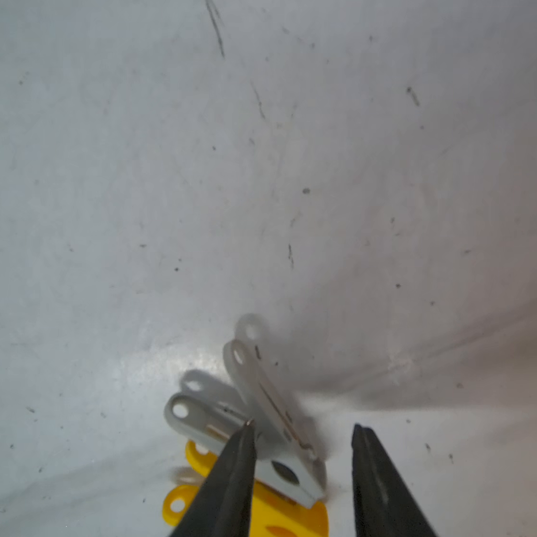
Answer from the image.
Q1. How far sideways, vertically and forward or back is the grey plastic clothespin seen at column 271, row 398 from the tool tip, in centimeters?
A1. left: 1.2 centimeters, up: 0.6 centimeters, forward: 1.1 centimeters

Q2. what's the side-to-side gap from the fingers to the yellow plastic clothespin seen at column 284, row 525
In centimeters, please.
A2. left: 0.8 centimeters

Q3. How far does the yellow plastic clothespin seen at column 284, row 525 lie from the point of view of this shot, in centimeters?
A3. 10.6 centimeters

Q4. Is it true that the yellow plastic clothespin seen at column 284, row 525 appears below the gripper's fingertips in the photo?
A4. yes

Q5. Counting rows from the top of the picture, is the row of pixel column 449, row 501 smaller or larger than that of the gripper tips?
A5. larger

